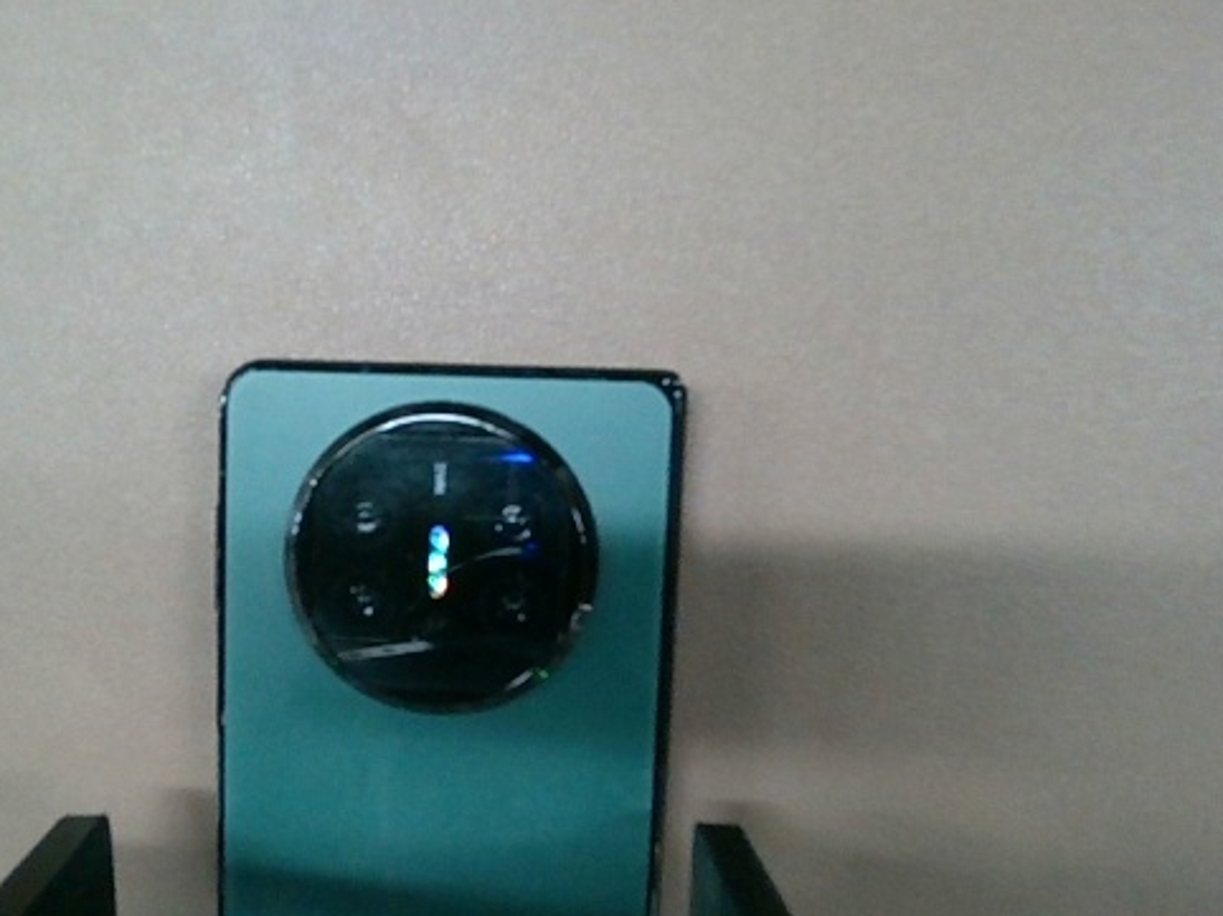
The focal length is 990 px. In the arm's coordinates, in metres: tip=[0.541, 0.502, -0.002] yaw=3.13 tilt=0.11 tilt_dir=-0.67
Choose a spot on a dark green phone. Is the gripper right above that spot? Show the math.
Dark green phone: pixel (447, 742)
Where the gripper would land: (411, 845)
Gap right in the image ≈ 0.008 m
Gap up in the image ≈ 0.021 m
Image right, in the arm's axes = (cos(yaw), sin(yaw)) = (cos(3.13), sin(3.13)) = (-1.000, 0.012)
Image up, in the arm's axes = (-sin(yaw), cos(yaw)) = (-0.012, -1.000)
Move = gap right × image right + gap up × image up = 0.008 × (-1.000, 0.012) + 0.021 × (-0.012, -1.000) = (-0.008, -0.021) m
Goal = tip + move = (0.541, 0.502) + (-0.008, -0.021) = (0.533, 0.481) m
Distance to move = √((-0.008)² + (-0.021)²) = 0.022 m
Lined up (within 0.02 m)? 0.022 ≥ 0.02, so no
